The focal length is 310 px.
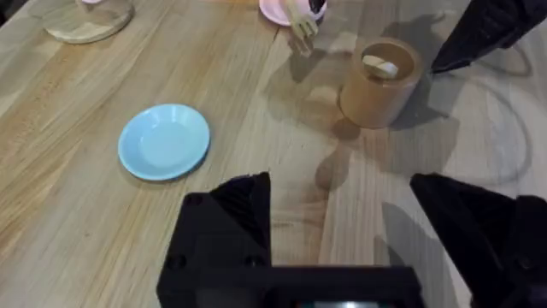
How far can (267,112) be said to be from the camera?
304 mm

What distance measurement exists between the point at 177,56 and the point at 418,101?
0.26 metres

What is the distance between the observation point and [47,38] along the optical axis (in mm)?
356

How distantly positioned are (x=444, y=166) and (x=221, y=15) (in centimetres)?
29.6

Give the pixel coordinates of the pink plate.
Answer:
[286, 10]

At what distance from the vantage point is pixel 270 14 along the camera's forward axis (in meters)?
0.36

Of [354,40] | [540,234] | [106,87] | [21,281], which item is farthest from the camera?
[354,40]

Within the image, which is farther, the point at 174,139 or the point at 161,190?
the point at 174,139

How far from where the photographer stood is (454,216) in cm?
14.2

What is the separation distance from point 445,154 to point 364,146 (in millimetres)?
72

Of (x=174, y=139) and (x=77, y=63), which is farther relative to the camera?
(x=77, y=63)

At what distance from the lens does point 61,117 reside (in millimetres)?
301

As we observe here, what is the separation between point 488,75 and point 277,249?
288 millimetres

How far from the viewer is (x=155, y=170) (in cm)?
26.5

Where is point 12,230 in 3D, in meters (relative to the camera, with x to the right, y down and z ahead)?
(-0.204, 0.058, 0.246)

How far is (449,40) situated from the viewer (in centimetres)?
22.1

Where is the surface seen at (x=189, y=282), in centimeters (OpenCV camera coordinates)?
(-2.6, 4.1, 10.1)

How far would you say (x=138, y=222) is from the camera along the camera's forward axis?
24.9 centimetres
